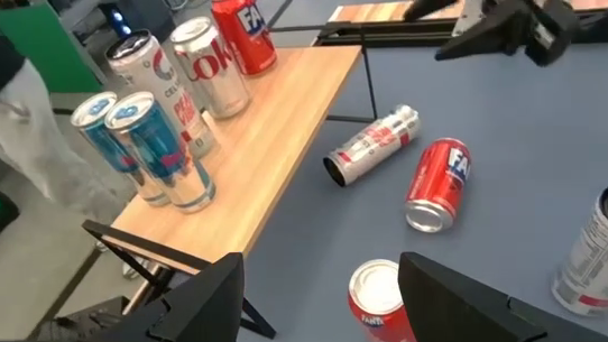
In standard pixel coordinates, does the blue can at (138,122) have a smaller x-coordinate than the red can at (444,164)? Answer: yes
A crop window is centered on the red can at (444,164). To re-center it on the blue can at (138,122), which way should it slide, right or left? Answer: left
Suppose the blue can at (138,122) and the red can at (444,164) traded spots. Would the blue can at (138,122) then be nearer the camera than the red can at (444,164)? Answer: no
Of the statements the blue can at (138,122) is nearer or the red can at (444,164) is nearer, regarding closeness to the lens, which one holds? Answer: the blue can is nearer
